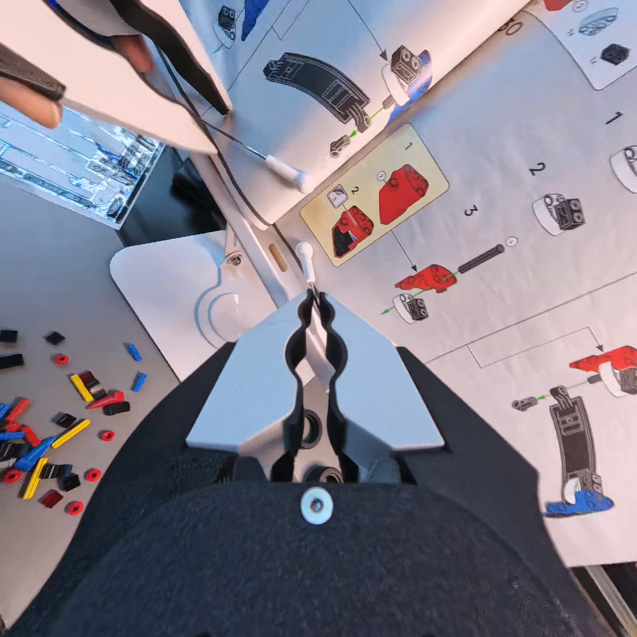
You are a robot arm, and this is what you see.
Estimate depth: the spot at pixel [415, 325]. A rough figure will do. 6 in
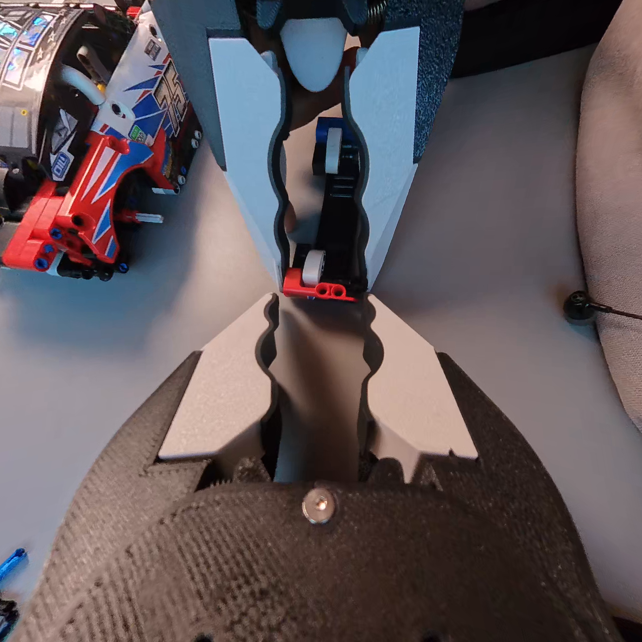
Estimate depth: the spot at pixel [475, 541]. A rough figure will do. 2 in
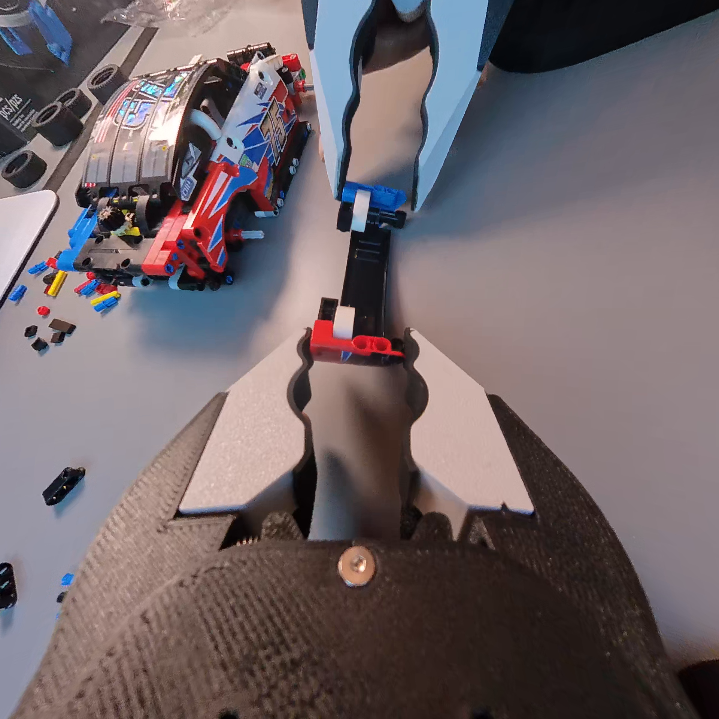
Estimate depth: the spot at pixel [303, 363]. A rough figure will do. 4 in
